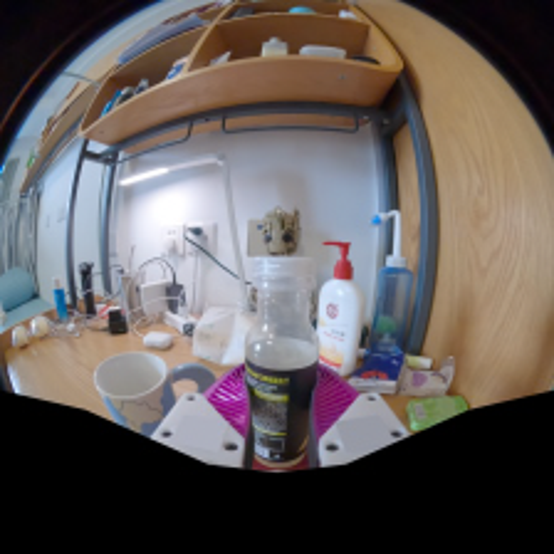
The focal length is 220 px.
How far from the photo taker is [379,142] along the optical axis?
42.5 centimetres

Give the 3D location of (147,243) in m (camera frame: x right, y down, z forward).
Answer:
(-0.403, -0.099, 0.571)

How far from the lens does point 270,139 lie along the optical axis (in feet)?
1.61

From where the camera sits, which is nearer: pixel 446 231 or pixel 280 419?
pixel 280 419

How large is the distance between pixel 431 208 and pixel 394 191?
0.18 meters

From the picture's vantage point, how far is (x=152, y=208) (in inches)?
21.79

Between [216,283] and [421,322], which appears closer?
[421,322]

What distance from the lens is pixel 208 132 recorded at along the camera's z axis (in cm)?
48.8

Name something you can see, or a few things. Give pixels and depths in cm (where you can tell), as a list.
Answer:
- wooden table (63, 372)
- wooden shelf (248, 87)
- white mug (132, 389): 17.2 cm
- tall blue-capped bottle (389, 293): 35.2 cm
- clear bottle (280, 359)

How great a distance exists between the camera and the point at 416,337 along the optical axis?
1.055ft

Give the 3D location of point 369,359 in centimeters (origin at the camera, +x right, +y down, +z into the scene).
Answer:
(14.7, 13.6, 30.8)

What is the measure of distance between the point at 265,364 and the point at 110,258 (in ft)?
2.50

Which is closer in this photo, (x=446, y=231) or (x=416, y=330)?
(x=446, y=231)

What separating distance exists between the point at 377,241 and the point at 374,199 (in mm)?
110

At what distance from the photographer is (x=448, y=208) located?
250mm

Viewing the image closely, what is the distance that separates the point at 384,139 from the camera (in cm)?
41.4

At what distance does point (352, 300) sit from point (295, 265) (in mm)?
210

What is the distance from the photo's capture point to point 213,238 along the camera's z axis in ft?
1.79
